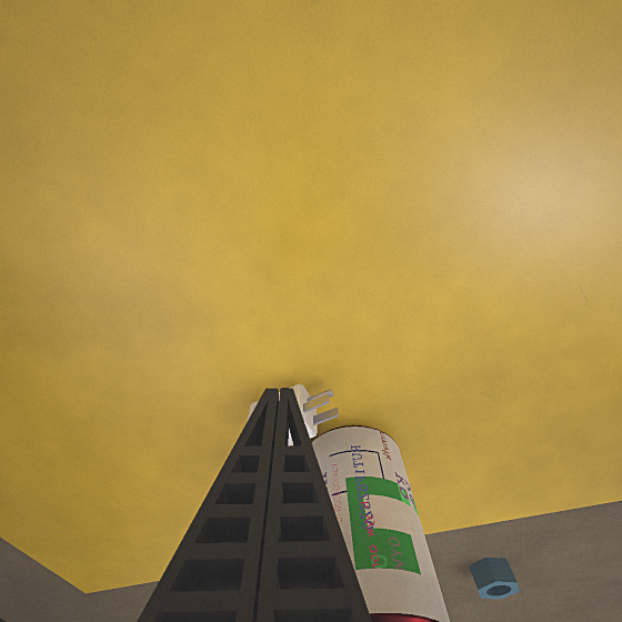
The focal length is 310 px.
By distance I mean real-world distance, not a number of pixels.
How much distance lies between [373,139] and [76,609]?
58.3 centimetres

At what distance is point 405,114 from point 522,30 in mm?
51

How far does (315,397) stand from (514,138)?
17.1 cm

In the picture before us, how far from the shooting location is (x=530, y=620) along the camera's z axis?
0.41 meters

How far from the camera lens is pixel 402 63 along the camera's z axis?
12.9 cm

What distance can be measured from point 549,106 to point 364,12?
0.288 feet

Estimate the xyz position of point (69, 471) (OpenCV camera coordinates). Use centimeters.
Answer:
(-19.4, 12.9, 25.2)

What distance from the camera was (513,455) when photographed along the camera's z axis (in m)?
0.25

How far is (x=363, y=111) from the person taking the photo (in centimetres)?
13.7

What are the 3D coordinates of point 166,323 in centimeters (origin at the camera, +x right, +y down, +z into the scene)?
(-8.6, 0.8, 18.7)

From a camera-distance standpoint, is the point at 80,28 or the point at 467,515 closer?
the point at 80,28

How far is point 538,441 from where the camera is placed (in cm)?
24.0

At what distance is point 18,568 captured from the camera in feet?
1.07

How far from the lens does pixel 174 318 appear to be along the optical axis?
7.29 inches

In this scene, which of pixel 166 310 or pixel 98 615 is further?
pixel 98 615

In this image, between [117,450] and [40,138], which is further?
[117,450]

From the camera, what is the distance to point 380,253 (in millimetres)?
167
